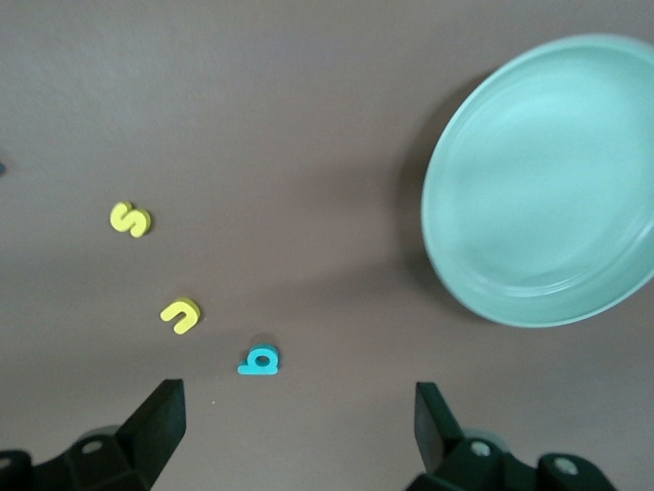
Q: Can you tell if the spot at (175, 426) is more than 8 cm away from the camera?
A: Yes
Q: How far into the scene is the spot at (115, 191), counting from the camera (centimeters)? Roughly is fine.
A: 28
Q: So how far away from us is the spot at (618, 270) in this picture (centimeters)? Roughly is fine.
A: 30
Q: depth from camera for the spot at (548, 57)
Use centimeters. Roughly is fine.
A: 25
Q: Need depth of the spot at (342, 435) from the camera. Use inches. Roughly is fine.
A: 14
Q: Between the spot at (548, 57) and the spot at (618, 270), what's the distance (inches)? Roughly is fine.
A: 7
